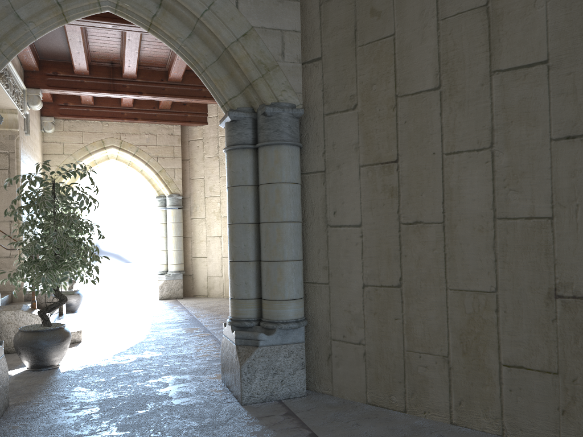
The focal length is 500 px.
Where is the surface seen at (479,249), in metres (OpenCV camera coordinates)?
(0.90, 0.04, 2.42)

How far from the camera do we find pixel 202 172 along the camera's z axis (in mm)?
8615

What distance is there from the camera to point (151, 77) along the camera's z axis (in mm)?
6814

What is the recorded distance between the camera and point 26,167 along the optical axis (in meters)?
6.33

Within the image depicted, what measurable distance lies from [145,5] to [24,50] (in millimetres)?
3597

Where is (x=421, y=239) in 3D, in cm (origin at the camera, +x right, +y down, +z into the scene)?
(67, -1, 262)

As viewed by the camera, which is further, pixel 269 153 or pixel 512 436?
pixel 269 153

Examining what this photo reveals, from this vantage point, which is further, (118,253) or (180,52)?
(118,253)

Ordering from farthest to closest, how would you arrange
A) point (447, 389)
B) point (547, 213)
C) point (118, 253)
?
1. point (118, 253)
2. point (447, 389)
3. point (547, 213)

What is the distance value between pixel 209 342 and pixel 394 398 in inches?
94.1

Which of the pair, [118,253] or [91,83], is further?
[118,253]

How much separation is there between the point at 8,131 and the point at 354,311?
16.4 feet

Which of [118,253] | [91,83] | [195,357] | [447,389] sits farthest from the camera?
[118,253]

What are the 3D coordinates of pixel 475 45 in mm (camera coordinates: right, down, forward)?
(881, -941, 2411)

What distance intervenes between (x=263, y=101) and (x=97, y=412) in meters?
2.04

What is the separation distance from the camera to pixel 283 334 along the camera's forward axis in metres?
2.99

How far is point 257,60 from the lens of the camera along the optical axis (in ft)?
9.75

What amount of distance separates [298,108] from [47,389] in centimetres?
244

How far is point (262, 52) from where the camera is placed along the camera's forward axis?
2.98 m

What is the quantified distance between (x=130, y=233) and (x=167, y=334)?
5.30 m

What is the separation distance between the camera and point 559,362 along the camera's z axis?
219 cm

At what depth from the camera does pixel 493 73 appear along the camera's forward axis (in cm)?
236

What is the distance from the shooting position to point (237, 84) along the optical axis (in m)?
3.07
